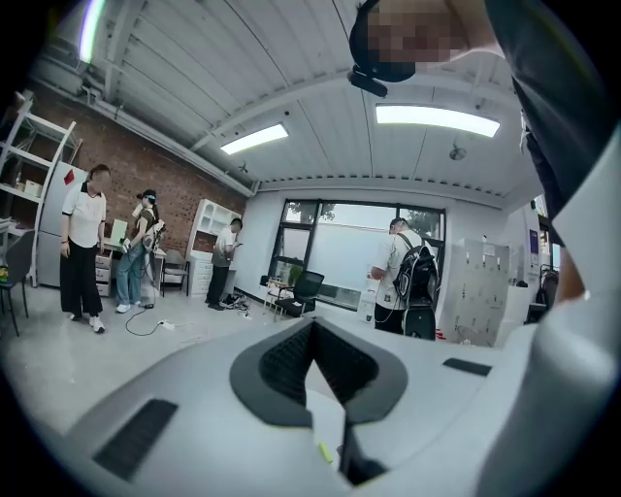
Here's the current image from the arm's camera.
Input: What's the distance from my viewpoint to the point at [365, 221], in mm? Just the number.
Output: 2752
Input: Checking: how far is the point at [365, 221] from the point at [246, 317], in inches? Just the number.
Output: 106.6
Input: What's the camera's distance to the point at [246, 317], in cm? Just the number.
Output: 204.6
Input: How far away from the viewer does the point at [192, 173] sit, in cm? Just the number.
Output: 220.9
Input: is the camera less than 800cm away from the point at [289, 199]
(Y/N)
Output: Y
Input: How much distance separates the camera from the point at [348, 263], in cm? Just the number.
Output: 274.7
